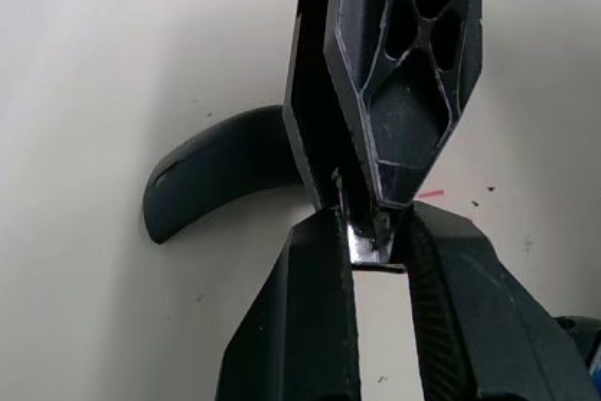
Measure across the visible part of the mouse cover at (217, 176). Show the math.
Real span: about 3.4 cm
Endpoints: (199, 133), (228, 202)
Span in pixels = sqrt((228 - 199)^2 + (202 - 133)^2) = 75 px
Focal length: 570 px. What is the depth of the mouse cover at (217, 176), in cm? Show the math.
Distance = focal length * real span / span in pixels = 570 * 3.4 / 75 = 25.8 cm
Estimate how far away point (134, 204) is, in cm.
29.8
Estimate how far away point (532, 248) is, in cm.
22.3
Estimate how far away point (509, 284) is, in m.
0.073
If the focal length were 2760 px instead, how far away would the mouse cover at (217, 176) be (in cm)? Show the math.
Distance = focal length * real span / span in pixels = 2760 * 3.4 / 75 = 125.1 cm
